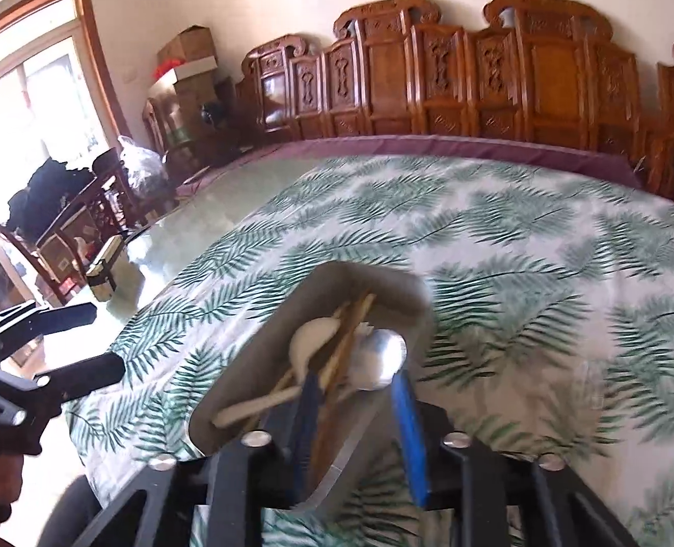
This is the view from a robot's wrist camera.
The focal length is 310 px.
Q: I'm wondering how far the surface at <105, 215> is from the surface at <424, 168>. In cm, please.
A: 116.5 cm
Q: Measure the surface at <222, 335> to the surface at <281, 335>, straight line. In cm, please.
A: 10.9 cm
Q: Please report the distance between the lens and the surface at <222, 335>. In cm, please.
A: 33.8 cm
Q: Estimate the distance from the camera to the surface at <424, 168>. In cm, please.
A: 58.4 cm
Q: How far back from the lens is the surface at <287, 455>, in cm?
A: 7.5 cm
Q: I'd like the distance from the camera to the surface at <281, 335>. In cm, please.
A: 26.9 cm
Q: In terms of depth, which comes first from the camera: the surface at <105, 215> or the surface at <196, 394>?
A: the surface at <196, 394>
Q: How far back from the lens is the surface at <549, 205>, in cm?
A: 39.2 cm
